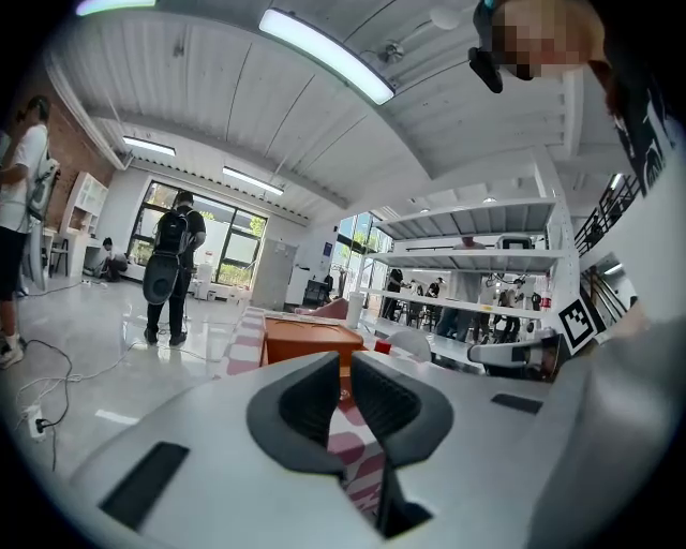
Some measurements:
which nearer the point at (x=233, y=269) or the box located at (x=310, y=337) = the box located at (x=310, y=337)
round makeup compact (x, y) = no round makeup compact visible
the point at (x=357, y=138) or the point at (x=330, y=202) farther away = the point at (x=330, y=202)
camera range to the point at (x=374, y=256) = 1.96m
